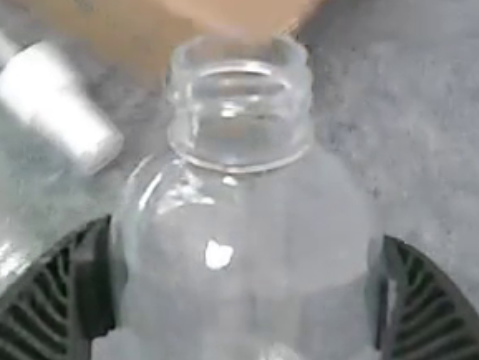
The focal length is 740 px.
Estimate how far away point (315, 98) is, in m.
0.269
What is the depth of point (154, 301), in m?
0.122
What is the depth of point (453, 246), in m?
0.251
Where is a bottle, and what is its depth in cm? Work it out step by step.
Position in the image: (247, 274)
Edges: (115, 279), (380, 279)
Apparent size = 380 - 115 = 265 px
Actual size ≈ 4.4 cm
Distance from the camera = focal length · actual size / apparent size = 740 · 4.4 / 265 = 12.3 cm
